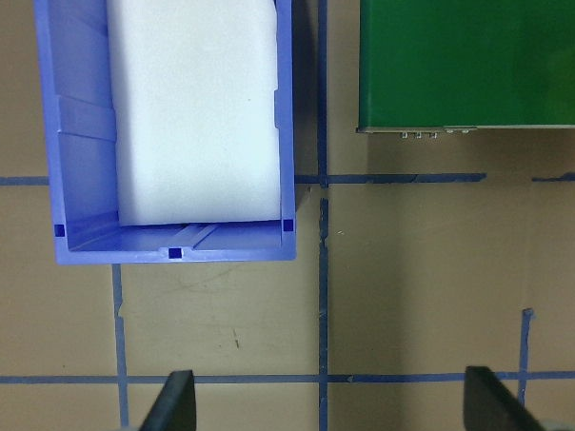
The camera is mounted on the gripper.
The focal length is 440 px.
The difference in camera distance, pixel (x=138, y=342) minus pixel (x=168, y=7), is 0.079 m.
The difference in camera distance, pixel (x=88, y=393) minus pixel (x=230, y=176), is 0.071 m.
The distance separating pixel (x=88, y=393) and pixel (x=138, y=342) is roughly 0.092 m.
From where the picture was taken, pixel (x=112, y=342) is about 0.529 m away.
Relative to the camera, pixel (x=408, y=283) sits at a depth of 0.512 m.
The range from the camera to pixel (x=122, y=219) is 0.471 m.
